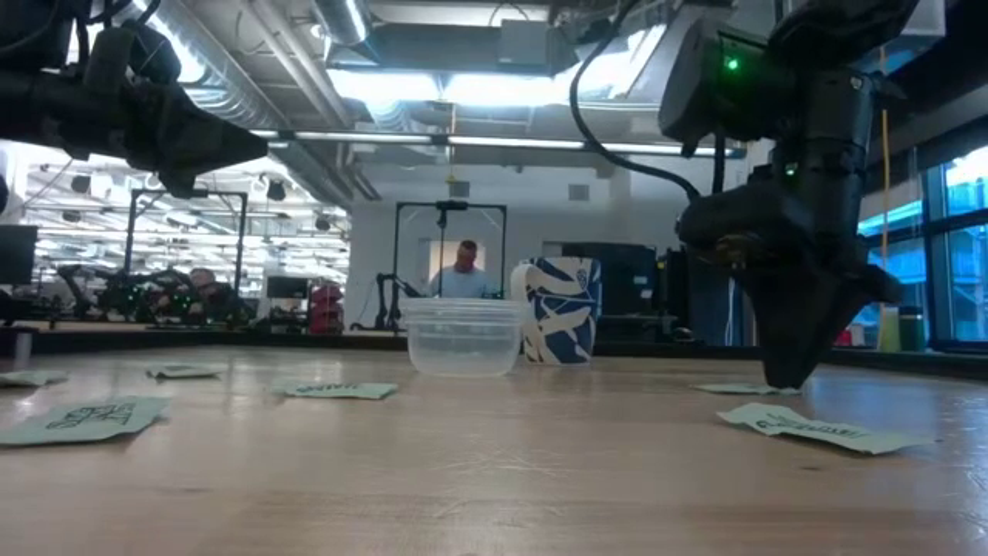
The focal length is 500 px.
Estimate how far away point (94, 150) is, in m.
0.397
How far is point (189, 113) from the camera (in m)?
0.406
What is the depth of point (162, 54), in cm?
42.4
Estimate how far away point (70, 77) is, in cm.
38.2
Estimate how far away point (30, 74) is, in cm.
37.3
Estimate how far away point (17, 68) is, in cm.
37.3
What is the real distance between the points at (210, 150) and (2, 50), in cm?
16.0
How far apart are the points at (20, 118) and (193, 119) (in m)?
0.111
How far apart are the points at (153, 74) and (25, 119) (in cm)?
9.6
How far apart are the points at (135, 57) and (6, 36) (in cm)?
12.5
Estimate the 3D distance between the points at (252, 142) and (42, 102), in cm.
14.0
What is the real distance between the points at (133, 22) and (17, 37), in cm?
7.6
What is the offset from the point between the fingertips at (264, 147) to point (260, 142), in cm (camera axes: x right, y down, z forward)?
-0.1, -0.2, -0.7
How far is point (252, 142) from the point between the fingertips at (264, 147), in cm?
1.2
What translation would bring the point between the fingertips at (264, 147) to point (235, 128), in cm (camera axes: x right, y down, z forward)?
-1.7, -1.1, -1.6
